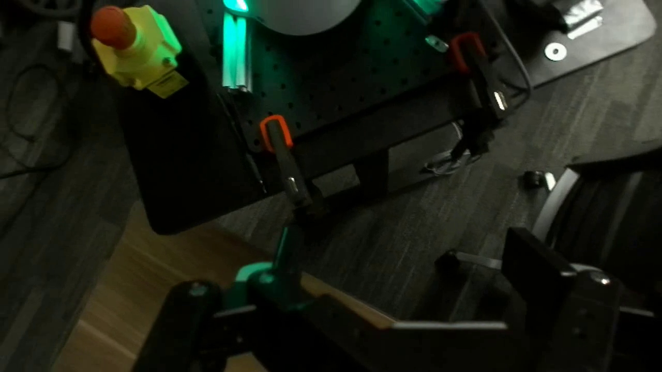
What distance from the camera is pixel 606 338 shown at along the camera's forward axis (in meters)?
0.08

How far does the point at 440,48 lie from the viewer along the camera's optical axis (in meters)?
0.41

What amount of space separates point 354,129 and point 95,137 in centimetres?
156.5

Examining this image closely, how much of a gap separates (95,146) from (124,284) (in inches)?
44.25

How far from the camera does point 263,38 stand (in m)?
0.45

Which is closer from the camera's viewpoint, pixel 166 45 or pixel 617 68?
pixel 166 45

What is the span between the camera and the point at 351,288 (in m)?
1.38

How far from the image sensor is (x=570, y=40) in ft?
1.34

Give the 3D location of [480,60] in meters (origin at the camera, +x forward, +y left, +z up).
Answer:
(0.386, -0.150, 0.130)

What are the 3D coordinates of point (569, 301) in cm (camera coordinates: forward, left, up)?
(9.6, -6.0, -2.9)

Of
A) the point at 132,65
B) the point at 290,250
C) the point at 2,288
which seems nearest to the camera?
the point at 290,250

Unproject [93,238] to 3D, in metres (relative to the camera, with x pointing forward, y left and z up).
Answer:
(1.542, 0.970, -0.207)

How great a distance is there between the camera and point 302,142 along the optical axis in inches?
17.08

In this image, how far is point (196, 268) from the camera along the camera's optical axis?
27.59 inches

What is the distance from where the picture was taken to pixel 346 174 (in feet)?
4.66

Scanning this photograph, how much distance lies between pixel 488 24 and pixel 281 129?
249 mm

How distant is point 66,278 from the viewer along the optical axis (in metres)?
1.53

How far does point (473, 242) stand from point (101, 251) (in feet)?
4.74

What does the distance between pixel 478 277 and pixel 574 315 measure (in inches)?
53.28

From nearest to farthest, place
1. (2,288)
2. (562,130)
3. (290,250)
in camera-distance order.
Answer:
(290,250)
(562,130)
(2,288)

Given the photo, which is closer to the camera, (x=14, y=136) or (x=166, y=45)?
(x=166, y=45)

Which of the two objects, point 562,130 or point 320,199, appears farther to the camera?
point 562,130

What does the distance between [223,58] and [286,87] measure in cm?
7.7
